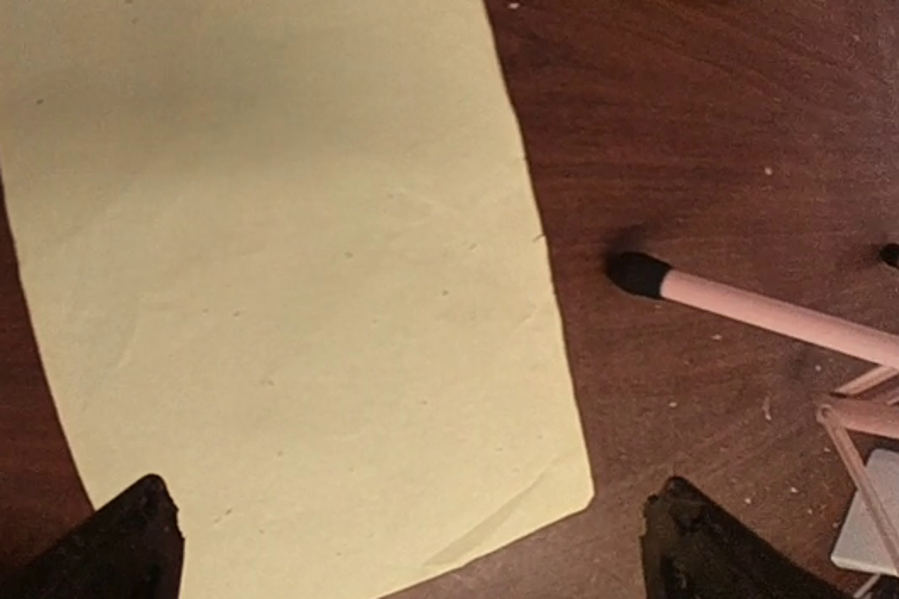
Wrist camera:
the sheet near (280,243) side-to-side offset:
left: 0.05 metres
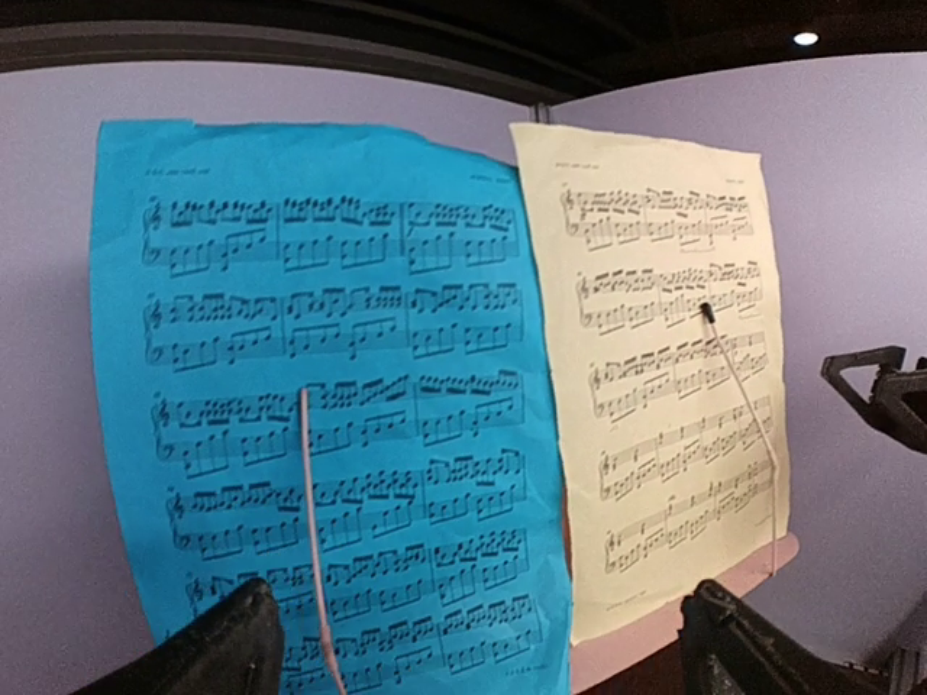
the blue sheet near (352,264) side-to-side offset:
left: 0.05 metres
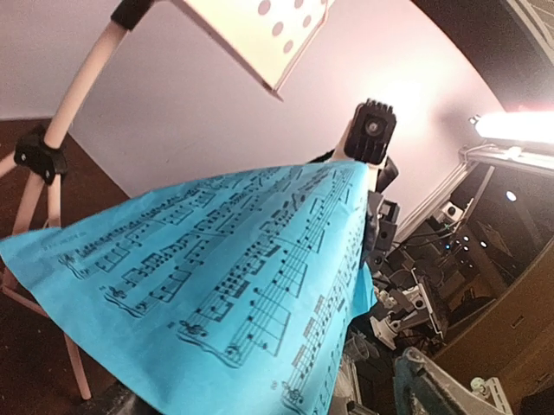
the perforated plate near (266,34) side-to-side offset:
left: 0.02 metres
